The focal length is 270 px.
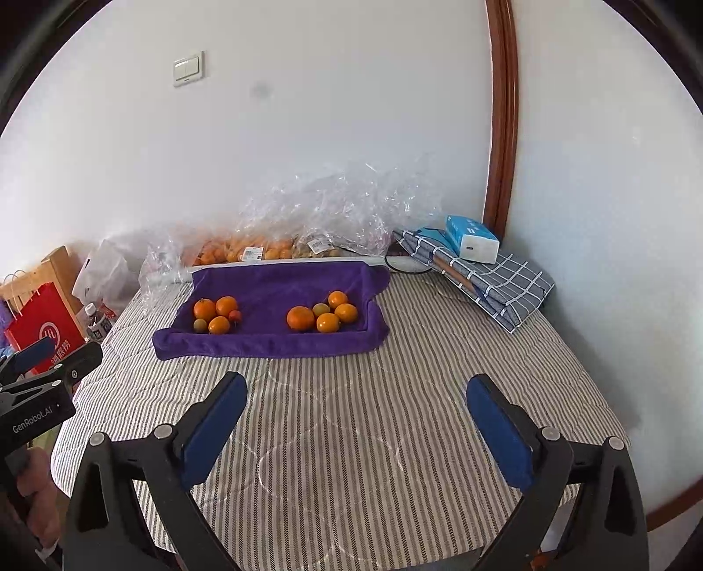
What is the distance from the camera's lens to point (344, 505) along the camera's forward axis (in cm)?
20.9

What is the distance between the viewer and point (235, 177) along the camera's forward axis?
1.890 ft

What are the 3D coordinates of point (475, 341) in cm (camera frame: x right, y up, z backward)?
(18.6, -6.8, -39.3)

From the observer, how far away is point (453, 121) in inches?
21.86

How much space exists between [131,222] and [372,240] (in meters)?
0.716

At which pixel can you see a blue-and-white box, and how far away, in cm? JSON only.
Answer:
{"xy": [472, 239], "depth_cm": 50.9}

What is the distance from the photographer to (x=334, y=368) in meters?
0.359

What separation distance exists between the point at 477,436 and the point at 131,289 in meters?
0.868

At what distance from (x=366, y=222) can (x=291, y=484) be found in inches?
19.21

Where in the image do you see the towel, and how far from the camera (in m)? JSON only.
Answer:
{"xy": [281, 281], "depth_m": 0.517}

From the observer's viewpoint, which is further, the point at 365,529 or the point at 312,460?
the point at 312,460

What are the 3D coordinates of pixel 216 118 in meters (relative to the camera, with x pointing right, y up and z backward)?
(-0.340, 0.438, -0.485)

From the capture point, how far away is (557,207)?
0.456m

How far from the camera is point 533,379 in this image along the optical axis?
0.324m

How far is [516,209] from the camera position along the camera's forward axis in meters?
0.611

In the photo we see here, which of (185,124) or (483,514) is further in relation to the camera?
(185,124)

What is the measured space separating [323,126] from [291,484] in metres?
0.675

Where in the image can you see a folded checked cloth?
(497, 276)

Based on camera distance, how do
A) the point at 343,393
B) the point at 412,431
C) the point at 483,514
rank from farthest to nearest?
the point at 343,393 > the point at 412,431 > the point at 483,514

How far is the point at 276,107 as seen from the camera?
19.62 inches
